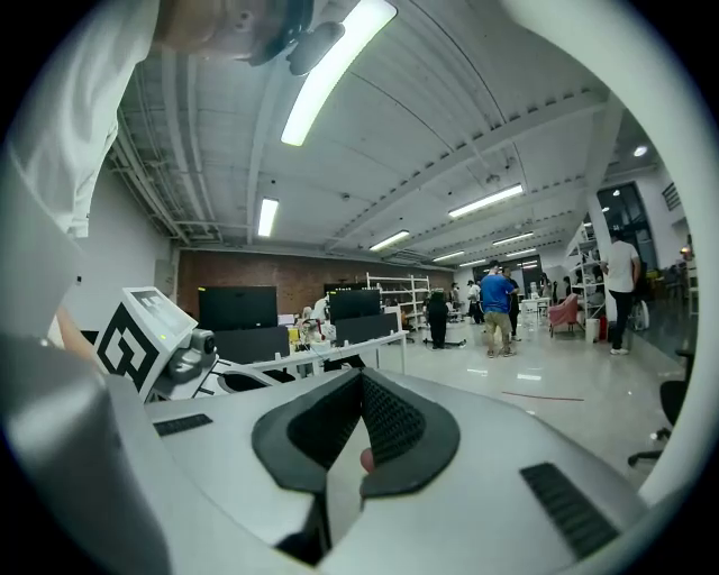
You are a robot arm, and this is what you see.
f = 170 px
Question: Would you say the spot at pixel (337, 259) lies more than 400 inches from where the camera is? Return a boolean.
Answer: False

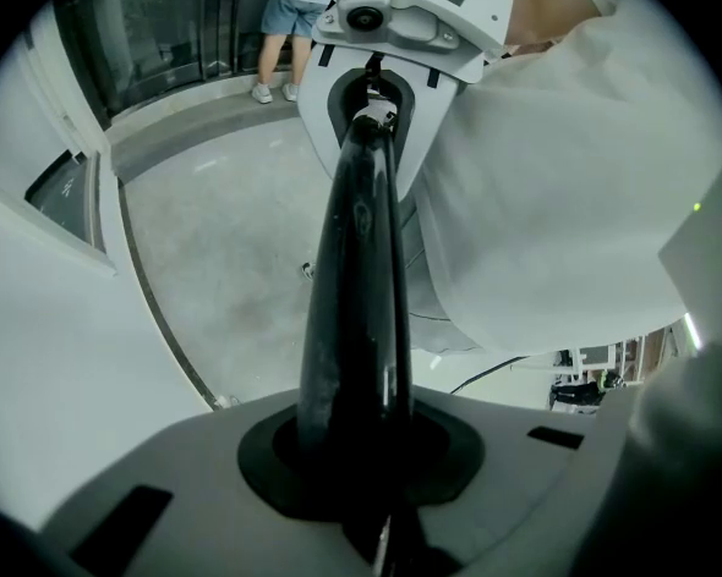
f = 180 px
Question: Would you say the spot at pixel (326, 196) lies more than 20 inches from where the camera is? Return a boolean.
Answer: True

